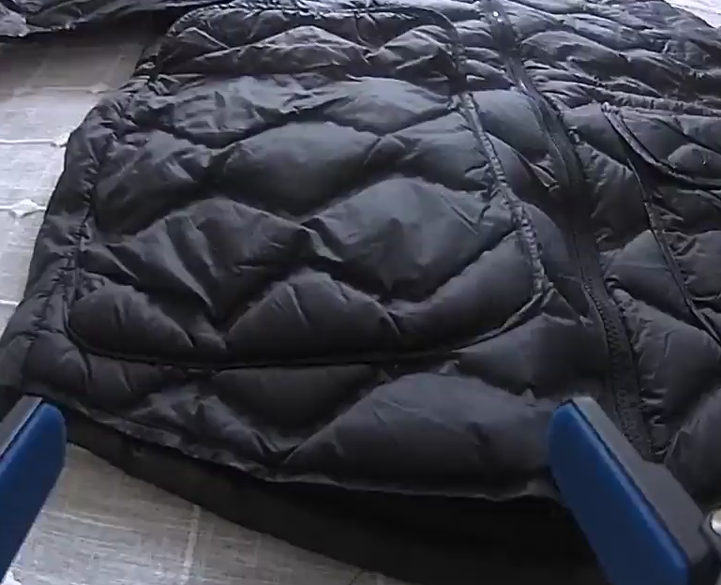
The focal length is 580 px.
The point at (333, 81) closer than 80 cm to the lens? True or false? True
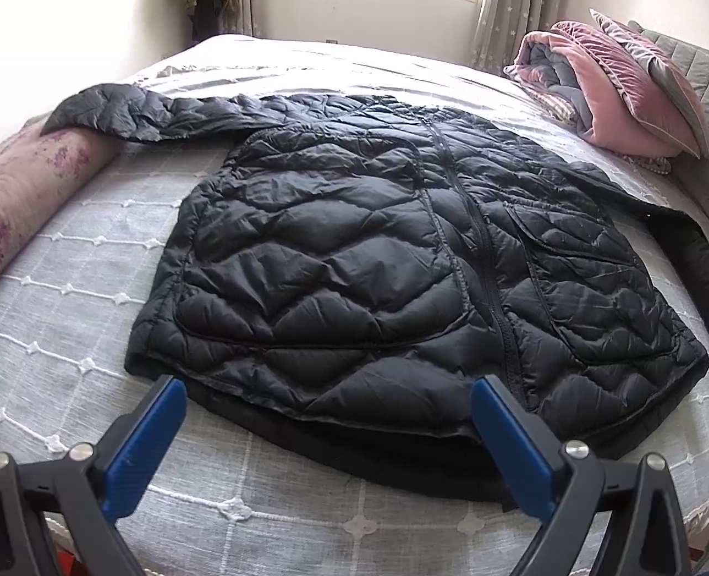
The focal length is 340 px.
The point at (214, 371) closer than 29 cm to the lens? True or false? True
